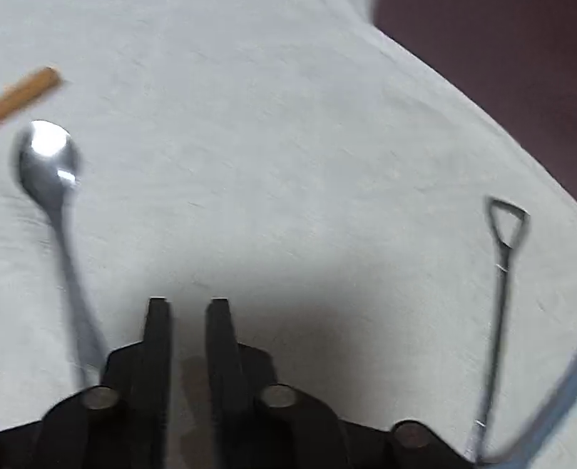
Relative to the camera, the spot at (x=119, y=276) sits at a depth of 15 centimetres.
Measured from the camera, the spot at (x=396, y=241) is 17 centimetres away.
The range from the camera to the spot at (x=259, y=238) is 16 centimetres.
